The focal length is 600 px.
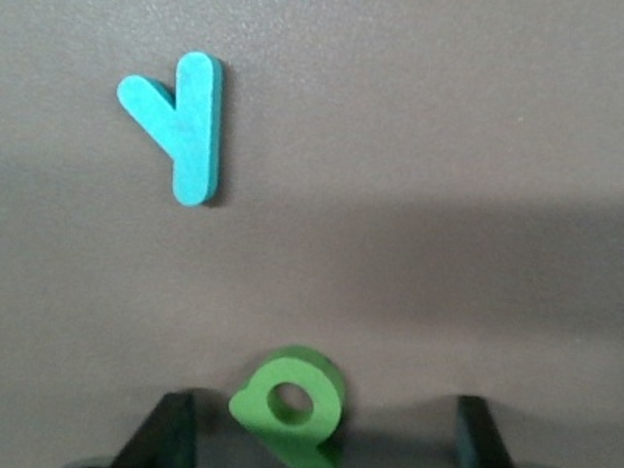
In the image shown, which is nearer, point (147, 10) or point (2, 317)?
point (147, 10)

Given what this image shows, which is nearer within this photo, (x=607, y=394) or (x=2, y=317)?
(x=607, y=394)

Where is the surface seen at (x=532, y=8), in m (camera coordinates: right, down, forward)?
(0.050, -0.051, 0.129)

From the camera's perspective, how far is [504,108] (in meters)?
0.134

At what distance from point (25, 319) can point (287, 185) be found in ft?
0.255

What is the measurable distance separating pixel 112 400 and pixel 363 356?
0.067 meters

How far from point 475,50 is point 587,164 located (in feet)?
0.121

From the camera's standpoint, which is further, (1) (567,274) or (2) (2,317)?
(2) (2,317)

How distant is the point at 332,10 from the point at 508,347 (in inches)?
3.57

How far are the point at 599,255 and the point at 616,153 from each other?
0.024m

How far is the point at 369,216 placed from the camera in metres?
0.144

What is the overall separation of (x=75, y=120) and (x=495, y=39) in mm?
103

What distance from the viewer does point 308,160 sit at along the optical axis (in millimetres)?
144

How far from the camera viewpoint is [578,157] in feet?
0.439

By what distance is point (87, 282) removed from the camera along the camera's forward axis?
15.9cm

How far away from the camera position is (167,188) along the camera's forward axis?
5.94 inches

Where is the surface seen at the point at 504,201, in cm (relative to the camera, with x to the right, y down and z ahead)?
(4.5, -0.8, 13.8)

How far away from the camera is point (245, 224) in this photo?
0.149 m

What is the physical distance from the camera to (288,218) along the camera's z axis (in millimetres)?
147

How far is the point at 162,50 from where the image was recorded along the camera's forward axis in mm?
145

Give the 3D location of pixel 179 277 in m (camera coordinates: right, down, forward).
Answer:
(-0.033, 0.011, 0.154)
